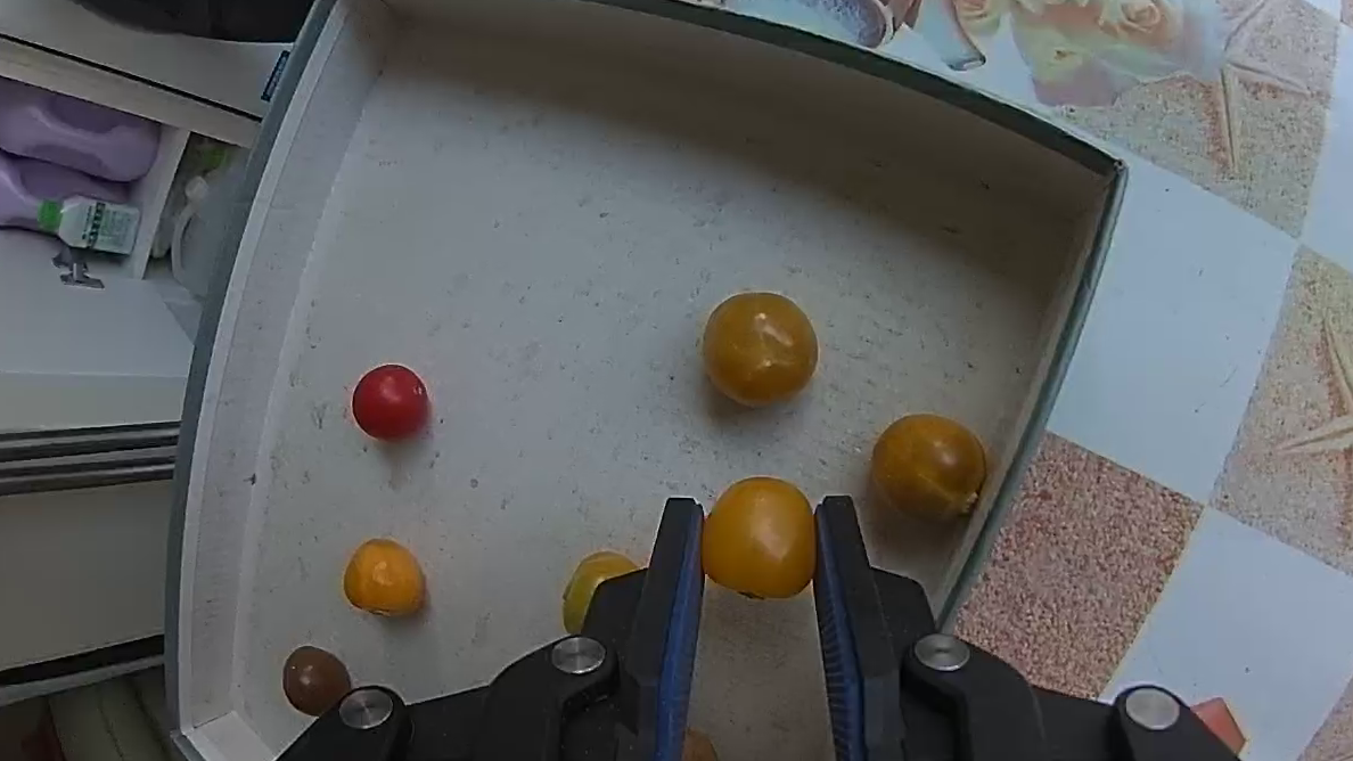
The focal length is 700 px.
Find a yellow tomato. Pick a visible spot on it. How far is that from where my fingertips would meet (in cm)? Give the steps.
Where the fingertips would meet: pixel (759, 538), depth ≈ 12.9 cm
Yellow tomato: pixel (761, 525), depth ≈ 11.0 cm
Ahead = object depth - fingertip depth = 11.0 - 12.9 = -1.9 cm
Right of the fingertips ≈ 0.0 cm
Down from the fingertips ≈ -0.8 cm
Straight-line distance = √(ahead² + right² + down²) = √((-1.9)² + 0.0² + (-0.8)²) = 2.1 cm
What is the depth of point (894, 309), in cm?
14.3
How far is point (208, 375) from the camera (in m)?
0.167
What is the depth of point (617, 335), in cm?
15.8
